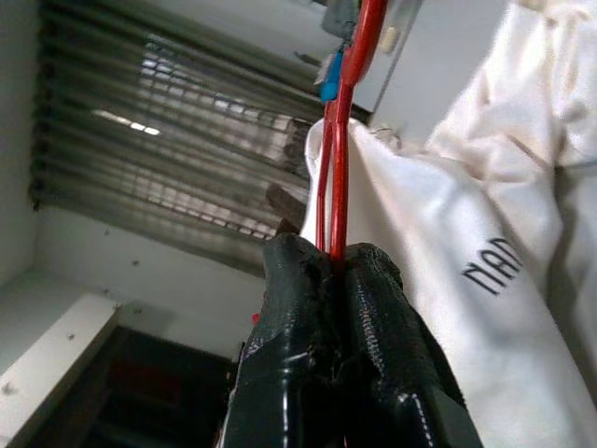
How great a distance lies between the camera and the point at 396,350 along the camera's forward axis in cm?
6.1

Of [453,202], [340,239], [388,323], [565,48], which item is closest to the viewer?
[388,323]

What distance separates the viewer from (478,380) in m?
0.169

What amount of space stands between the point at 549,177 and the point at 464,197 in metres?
0.046

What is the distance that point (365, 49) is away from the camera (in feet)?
0.273

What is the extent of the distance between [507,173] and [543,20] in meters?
0.092

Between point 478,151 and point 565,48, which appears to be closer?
point 565,48

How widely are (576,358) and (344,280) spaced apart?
5.79 inches

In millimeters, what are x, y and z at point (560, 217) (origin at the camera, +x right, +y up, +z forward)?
(134, 1, 191)

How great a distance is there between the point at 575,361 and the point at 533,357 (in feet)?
0.058

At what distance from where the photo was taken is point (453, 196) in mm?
199

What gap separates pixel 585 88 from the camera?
152 mm

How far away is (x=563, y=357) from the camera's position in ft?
0.532

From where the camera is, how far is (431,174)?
0.690 ft

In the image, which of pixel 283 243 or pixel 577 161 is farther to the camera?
pixel 577 161

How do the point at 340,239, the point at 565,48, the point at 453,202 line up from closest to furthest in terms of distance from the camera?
the point at 340,239
the point at 565,48
the point at 453,202

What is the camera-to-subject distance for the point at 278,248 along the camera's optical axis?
8.6 centimetres

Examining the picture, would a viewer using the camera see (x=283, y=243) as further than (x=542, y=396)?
No

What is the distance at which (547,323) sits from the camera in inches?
6.71

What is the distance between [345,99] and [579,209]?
0.155m

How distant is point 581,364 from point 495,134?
123 mm

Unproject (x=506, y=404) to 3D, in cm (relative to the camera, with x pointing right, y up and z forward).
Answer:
(9.0, -7.9, 16.2)

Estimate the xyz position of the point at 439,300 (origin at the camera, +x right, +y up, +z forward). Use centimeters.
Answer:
(7.1, -4.0, 18.8)
